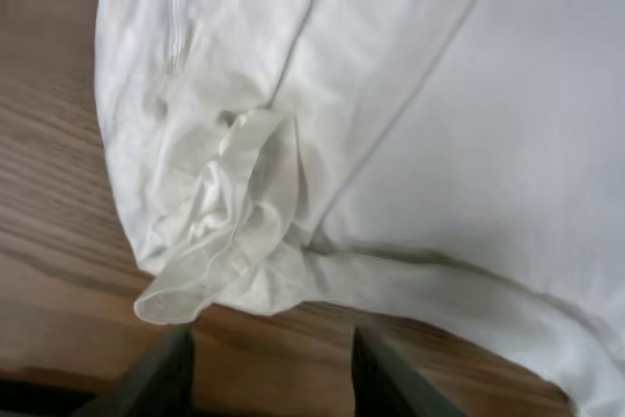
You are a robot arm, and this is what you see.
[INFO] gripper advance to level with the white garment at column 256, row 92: 0.152 meters
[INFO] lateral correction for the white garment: left 0.011 meters
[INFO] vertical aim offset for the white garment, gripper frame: up 0.038 meters
